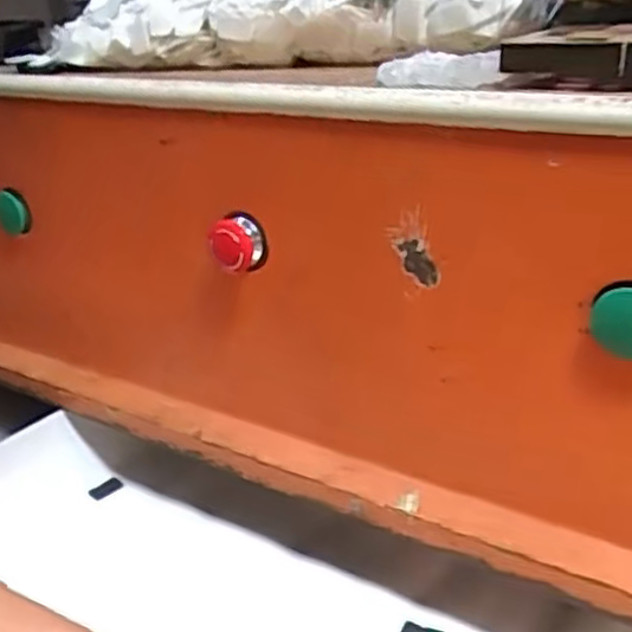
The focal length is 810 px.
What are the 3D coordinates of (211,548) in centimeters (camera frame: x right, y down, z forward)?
(-8.6, 19.0, 66.7)

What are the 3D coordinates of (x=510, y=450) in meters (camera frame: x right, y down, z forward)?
(0.119, 0.082, 0.506)

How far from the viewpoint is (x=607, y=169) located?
417mm

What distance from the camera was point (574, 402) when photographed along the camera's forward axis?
0.473m

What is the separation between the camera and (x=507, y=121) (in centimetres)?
42.9

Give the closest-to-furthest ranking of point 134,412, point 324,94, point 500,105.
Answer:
point 500,105, point 324,94, point 134,412

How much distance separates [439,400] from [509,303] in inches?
3.41

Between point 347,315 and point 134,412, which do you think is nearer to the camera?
point 347,315

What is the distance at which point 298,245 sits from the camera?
0.539 metres

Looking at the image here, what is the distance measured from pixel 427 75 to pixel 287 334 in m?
0.203

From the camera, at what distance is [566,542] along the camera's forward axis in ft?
1.659

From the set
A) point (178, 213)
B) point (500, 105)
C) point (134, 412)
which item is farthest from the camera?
point (134, 412)

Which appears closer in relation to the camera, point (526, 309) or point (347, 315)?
point (526, 309)

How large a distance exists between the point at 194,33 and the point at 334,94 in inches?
7.92

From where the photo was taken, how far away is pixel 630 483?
1.550 ft

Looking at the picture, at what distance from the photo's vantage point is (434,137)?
459mm

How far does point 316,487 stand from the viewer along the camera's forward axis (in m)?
0.583

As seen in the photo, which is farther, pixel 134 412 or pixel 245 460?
pixel 134 412

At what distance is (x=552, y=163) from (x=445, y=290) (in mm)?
103

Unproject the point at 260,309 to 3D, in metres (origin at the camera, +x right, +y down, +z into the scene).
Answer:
(-0.040, -0.005, 0.594)

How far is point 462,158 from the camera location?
456mm

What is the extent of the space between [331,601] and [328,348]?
0.628 ft

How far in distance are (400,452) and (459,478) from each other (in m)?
0.045
